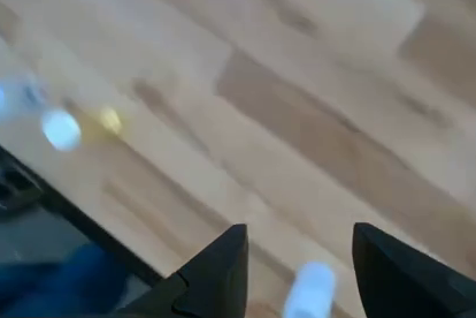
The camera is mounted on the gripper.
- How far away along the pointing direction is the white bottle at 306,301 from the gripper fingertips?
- That'd be 121 mm.
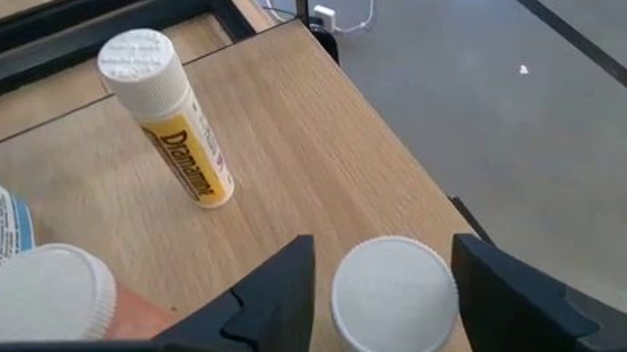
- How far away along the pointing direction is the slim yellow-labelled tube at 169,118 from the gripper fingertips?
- That'd be 16 mm.
